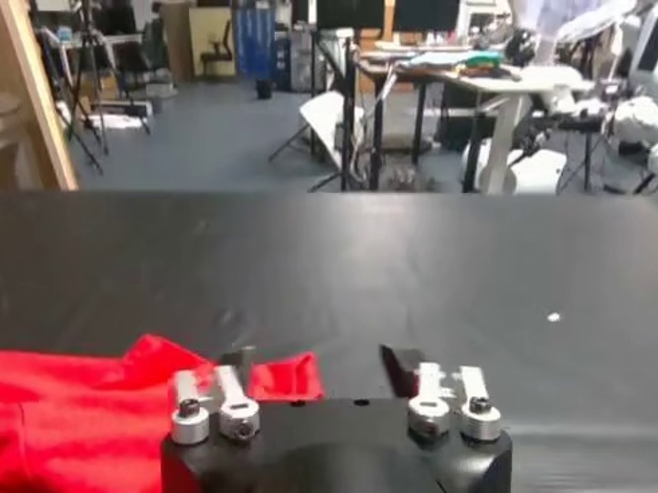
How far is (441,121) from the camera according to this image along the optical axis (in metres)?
3.657

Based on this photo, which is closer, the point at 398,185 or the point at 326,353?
the point at 326,353

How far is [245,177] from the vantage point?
294.8 cm

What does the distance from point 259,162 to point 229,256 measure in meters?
2.940

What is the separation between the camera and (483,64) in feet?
5.144

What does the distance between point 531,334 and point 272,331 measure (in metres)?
0.182

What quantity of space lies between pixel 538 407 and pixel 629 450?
0.044 metres

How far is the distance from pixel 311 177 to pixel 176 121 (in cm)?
216.6

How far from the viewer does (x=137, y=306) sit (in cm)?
33.3

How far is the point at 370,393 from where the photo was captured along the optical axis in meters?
0.265

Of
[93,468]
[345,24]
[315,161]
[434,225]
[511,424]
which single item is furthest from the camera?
[315,161]

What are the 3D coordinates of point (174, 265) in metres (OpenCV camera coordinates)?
(-0.138, 0.017, 0.387)

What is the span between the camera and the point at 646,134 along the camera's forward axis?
4.157 ft

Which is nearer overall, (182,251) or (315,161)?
(182,251)

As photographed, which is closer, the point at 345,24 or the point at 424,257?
the point at 424,257

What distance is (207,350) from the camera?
293 mm

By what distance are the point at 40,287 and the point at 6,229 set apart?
0.471ft

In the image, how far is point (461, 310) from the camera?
34.0 cm

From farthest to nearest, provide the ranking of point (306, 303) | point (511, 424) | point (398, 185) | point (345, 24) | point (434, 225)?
point (398, 185) > point (345, 24) > point (434, 225) > point (306, 303) > point (511, 424)

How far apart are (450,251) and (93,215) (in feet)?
1.260

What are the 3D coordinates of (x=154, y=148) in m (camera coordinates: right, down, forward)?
(-1.437, -0.811, 3.553)

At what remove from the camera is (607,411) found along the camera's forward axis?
0.258 metres

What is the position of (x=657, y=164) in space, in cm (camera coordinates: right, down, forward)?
(106.8, -26.8, 150.7)
